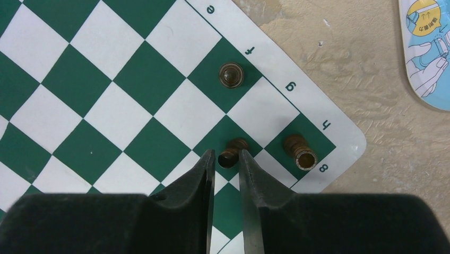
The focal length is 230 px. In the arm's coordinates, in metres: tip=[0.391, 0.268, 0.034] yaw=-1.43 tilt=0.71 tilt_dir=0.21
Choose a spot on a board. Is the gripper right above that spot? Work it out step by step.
Board: at (119, 107)
Spot straight below the gripper: (226, 154)
Offset right in the picture ≈ -0.078 m
Offset up in the picture ≈ 0.029 m
Picture right, in the arm's axes = (cos(yaw), sin(yaw)) = (cos(-1.43), sin(-1.43)) = (0.140, -0.990)
Picture up, in the arm's axes = (-sin(yaw), cos(yaw)) = (0.990, 0.140)
Move = offset right * picture right + offset up * picture up = -0.078 * (0.140, -0.990) + 0.029 * (0.990, 0.140) = (0.018, 0.081) m
Target = tip + move = (0.391, 0.268) + (0.018, 0.081) = (0.409, 0.349) m
Length of the move = sqrt(0.018^2 + 0.081^2) = 0.083 m
Lined up (within 0.02 m)? 0.083 >= 0.02, so no
